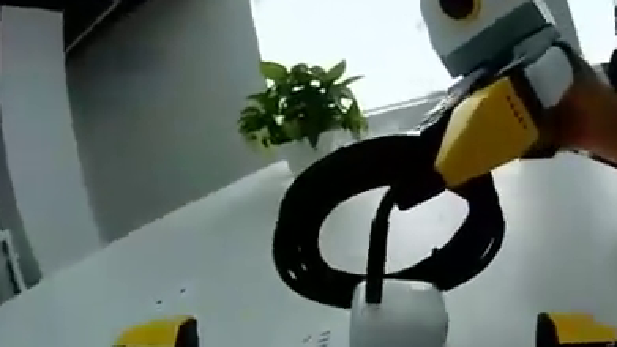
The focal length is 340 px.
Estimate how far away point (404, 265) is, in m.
0.32
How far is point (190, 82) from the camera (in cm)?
235.7
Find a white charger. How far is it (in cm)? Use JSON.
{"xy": [395, 346], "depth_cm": 11.1}
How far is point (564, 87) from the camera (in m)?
0.13
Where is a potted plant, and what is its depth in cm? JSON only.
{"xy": [302, 104], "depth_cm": 89.2}
